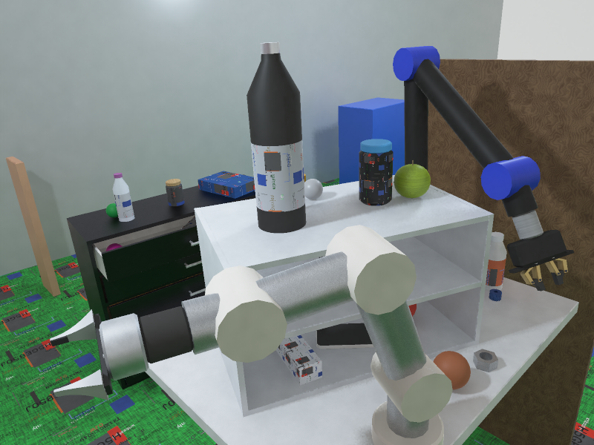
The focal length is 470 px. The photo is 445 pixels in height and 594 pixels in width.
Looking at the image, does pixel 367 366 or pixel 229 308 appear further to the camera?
pixel 367 366

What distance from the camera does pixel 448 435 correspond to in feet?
2.484

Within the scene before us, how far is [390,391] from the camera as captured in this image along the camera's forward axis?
0.683m

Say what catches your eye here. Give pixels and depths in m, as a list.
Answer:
- gear (495, 294): 1.100 m
- jar (375, 172): 0.892 m
- ball (312, 189): 0.949 m
- bottle (496, 262): 1.115 m

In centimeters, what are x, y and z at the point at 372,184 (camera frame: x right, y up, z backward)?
(14.4, 7.3, -90.2)

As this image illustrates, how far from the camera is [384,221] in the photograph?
85.0cm

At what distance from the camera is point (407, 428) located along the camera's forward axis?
2.319 ft

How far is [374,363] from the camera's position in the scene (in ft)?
2.383

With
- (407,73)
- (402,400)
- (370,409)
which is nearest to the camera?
(402,400)

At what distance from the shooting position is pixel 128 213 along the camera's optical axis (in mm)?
1811

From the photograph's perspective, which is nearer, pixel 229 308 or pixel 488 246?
pixel 229 308

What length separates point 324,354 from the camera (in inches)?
37.18

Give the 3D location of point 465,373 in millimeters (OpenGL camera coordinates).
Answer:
(294, -263, -821)

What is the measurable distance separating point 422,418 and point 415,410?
24mm

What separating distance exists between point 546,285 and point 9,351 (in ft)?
7.372

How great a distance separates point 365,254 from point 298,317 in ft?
0.368

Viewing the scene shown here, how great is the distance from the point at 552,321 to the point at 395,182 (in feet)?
1.544

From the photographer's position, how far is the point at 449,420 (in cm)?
78.5
